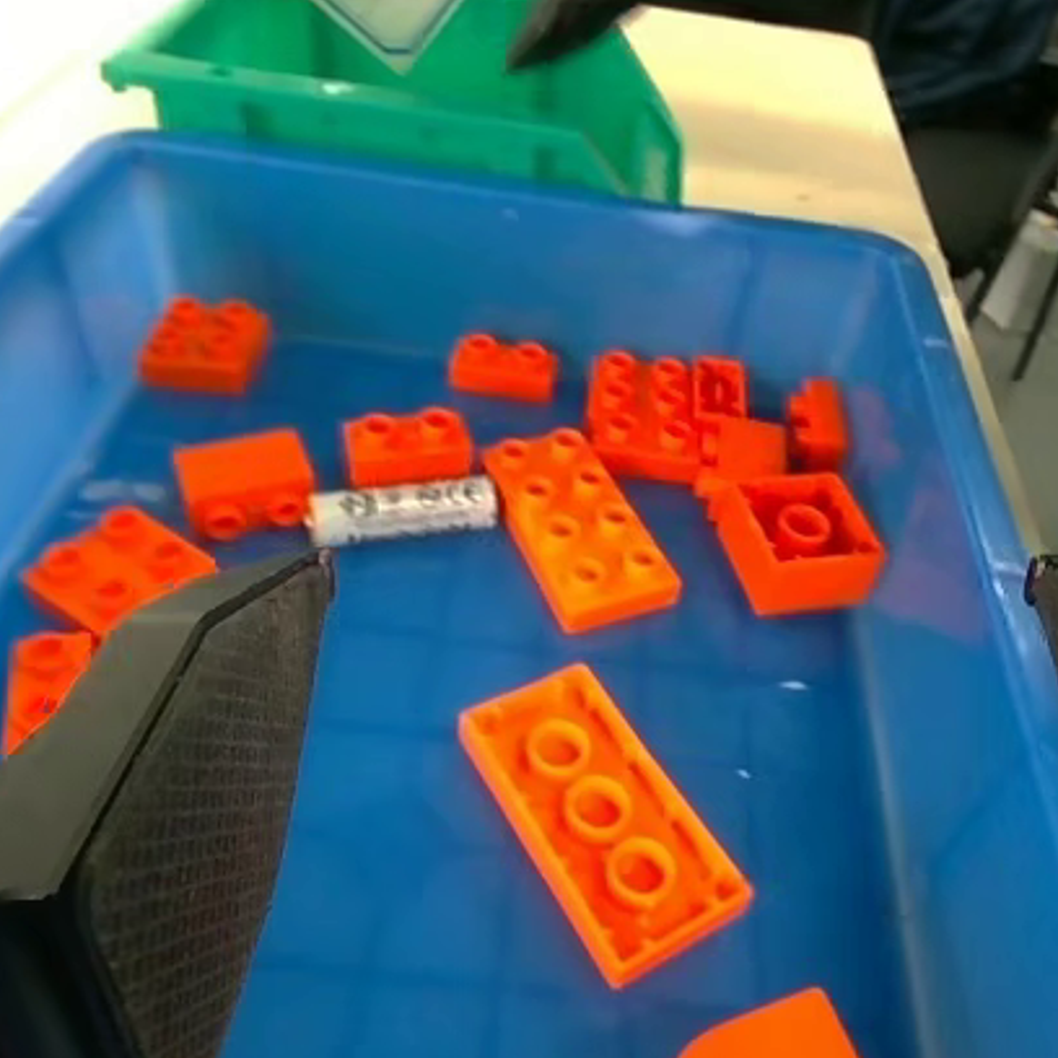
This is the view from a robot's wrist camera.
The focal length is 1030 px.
Working up from the photo's lower edge, would the battery @ (348, 517) be met later than the orange brick @ (636, 869)?
yes

If this photo were flipped upside down, would the battery @ (348, 517) appear above the orange brick @ (636, 869)?
no

After mirroring the image horizontally, which of the two has the smaller x coordinate, the orange brick @ (636, 869) or the battery @ (348, 517)?
the orange brick

If this photo were rotated 90 degrees counterclockwise, would the orange brick @ (636, 869) end up below or above the battery @ (348, 517)?
above

